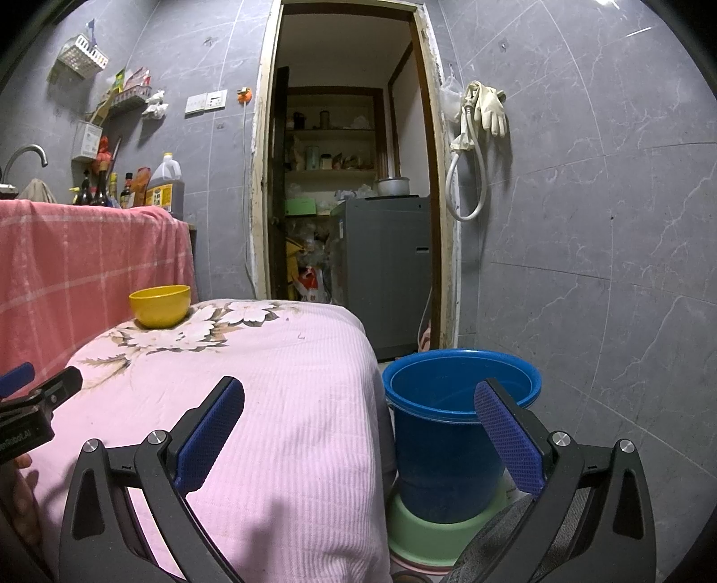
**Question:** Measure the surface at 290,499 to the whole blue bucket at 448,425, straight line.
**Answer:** About 23.5cm.

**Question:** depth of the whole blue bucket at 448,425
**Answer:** The depth is 30.8cm.

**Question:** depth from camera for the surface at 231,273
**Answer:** Around 89.0cm.

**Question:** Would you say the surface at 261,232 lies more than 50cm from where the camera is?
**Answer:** yes

